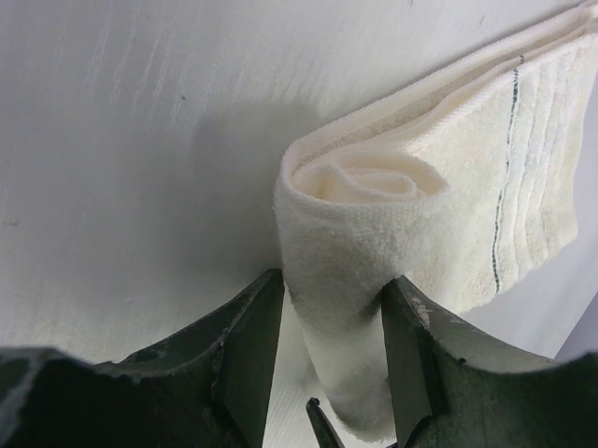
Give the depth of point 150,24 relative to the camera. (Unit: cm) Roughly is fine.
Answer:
Looks like 9 cm.
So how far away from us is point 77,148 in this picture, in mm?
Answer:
Approximately 94 mm.
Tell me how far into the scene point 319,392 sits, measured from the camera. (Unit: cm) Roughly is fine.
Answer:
The camera is 21 cm from point 319,392.
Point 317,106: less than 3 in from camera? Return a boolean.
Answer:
false
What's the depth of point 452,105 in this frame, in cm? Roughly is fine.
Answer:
Estimated at 15 cm.
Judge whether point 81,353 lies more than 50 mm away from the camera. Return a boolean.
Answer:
true
